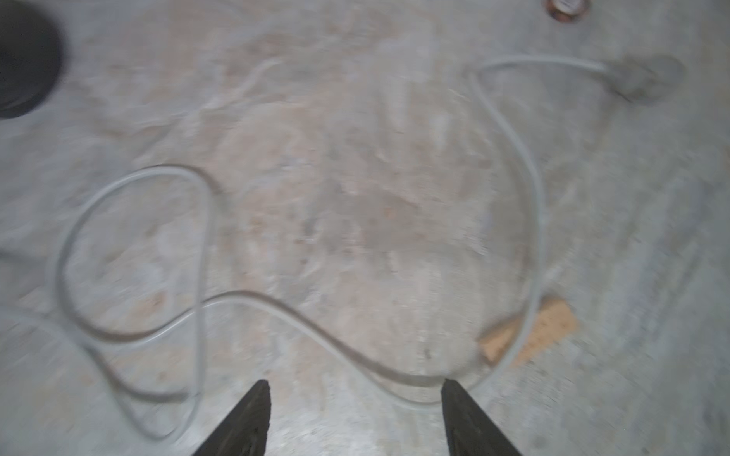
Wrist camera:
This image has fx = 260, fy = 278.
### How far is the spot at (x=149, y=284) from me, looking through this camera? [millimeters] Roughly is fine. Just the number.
226

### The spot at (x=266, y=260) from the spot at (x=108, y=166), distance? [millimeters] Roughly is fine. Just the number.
180

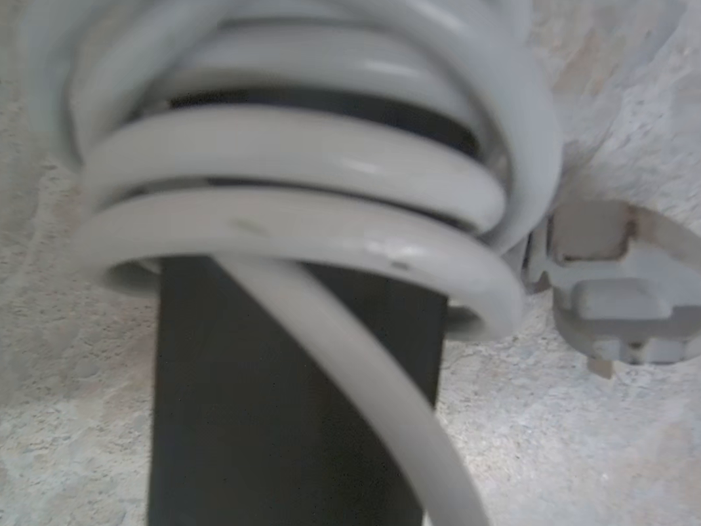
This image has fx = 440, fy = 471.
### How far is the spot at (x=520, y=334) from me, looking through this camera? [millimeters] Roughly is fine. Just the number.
136

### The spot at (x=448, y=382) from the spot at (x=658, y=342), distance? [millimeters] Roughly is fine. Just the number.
51

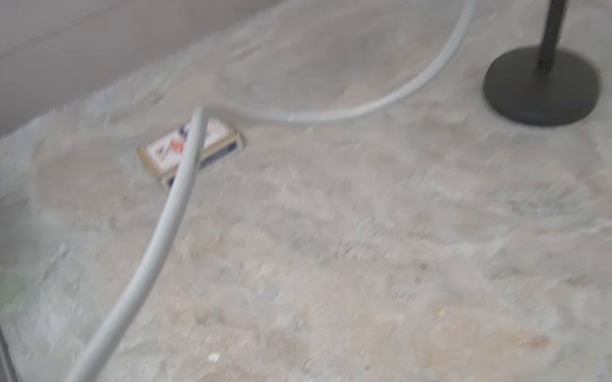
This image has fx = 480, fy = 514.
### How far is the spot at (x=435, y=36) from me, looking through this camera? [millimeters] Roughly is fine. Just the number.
607

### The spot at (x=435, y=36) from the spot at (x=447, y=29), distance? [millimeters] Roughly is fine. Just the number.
19

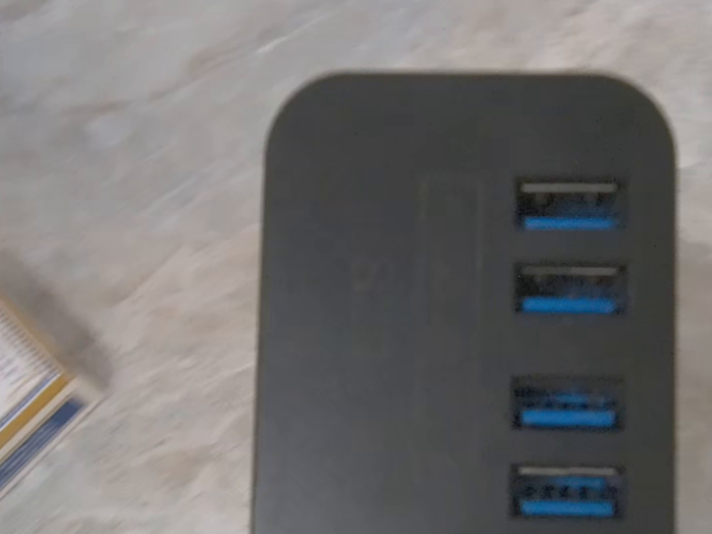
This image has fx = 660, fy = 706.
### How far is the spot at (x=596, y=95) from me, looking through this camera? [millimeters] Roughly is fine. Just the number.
81

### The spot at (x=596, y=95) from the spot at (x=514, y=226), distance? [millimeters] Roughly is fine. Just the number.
18

